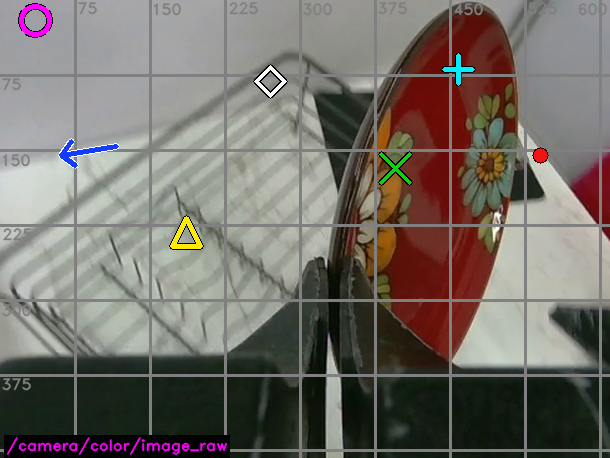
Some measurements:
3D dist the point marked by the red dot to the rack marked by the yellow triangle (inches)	21.0
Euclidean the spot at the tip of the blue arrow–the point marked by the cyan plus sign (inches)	21.7
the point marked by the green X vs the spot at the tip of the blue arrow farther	spot at the tip of the blue arrow
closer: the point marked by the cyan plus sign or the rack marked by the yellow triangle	point marked by the cyan plus sign
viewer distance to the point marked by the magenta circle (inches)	17.8
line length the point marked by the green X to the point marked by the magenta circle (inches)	17.0
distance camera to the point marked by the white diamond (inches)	25.8
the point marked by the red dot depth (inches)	28.4
